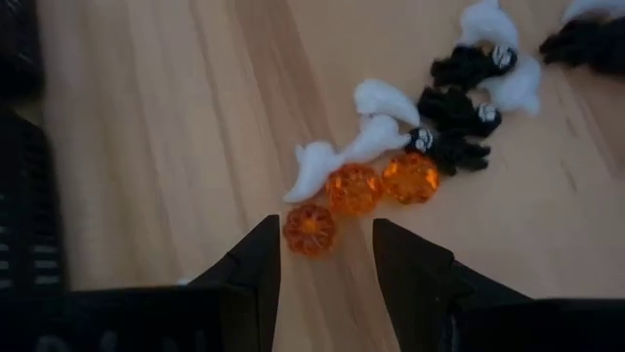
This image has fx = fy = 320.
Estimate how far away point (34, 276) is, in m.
0.127
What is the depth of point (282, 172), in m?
0.145
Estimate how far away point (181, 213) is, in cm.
14.7
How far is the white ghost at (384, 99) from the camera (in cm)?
13.9
